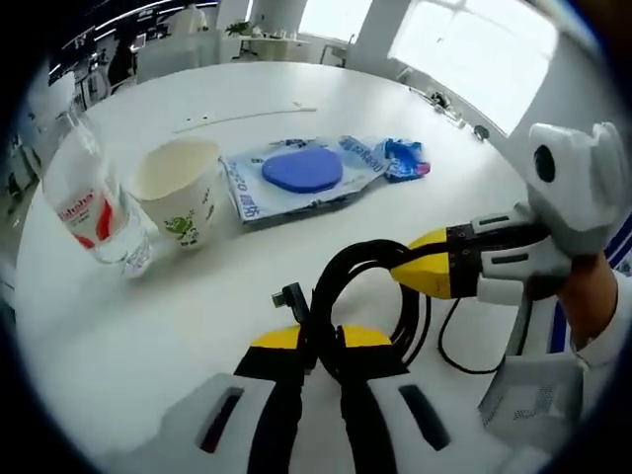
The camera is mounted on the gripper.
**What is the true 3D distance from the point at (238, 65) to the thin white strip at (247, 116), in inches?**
~21.4 inches

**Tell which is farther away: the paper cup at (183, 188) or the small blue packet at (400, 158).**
the small blue packet

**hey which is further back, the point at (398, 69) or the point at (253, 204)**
the point at (398, 69)

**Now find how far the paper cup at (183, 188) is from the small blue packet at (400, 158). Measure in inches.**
~13.6 inches

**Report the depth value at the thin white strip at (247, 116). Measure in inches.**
~12.7 inches

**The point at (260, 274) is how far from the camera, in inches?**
~6.9 inches

